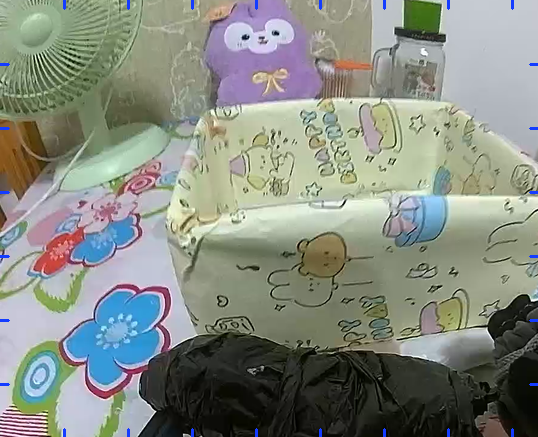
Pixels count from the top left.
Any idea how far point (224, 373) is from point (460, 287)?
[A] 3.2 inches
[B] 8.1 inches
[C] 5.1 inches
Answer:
C
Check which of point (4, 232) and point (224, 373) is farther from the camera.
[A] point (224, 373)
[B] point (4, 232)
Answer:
B
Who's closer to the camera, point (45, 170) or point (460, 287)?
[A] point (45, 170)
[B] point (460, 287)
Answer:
B
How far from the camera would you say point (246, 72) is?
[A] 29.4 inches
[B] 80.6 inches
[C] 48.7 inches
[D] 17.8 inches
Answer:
D
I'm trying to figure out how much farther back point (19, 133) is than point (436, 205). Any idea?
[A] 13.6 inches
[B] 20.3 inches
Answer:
A
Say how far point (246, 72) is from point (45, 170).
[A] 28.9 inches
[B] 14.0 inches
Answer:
B
